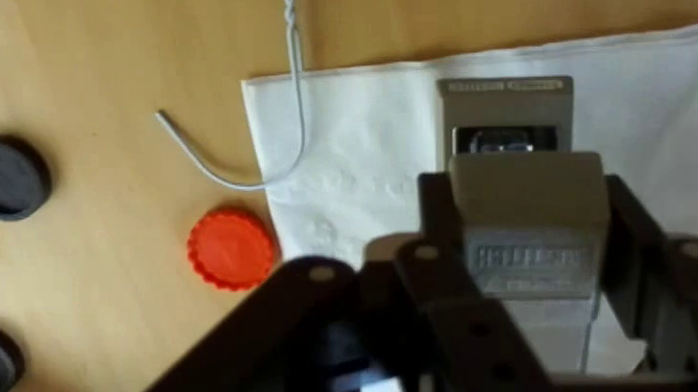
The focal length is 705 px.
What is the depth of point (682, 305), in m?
0.104
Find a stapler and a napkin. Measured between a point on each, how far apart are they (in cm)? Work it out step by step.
Stapler: at (507, 101), depth ≈ 18.0 cm
Napkin: at (352, 158), depth ≈ 24.4 cm
Difference in the image plane ≈ 4.7 cm
Depth difference = 24.4 − 18.0 = 6.4 cm
Distance = √(difference in the image plane² + depth difference²) = √(4.7² + 6.4²) = 7.9 cm
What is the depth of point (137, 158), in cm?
25.8
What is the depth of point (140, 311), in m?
0.281
